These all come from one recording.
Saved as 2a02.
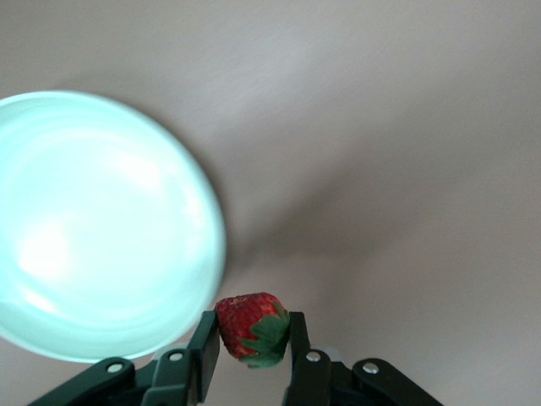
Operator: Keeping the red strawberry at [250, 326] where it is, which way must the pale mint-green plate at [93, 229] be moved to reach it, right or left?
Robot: right
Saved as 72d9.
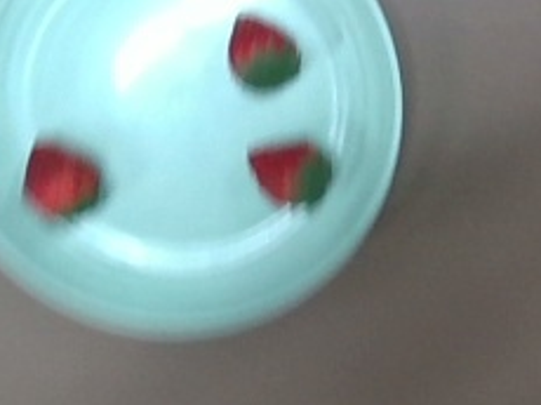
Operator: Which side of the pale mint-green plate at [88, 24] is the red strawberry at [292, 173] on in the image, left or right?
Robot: right
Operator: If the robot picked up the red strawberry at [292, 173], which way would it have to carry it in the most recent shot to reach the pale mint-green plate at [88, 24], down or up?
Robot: up
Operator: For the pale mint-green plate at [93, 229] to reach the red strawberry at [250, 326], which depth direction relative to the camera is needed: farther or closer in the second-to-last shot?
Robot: closer
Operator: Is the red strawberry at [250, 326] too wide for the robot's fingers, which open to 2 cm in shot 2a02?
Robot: yes
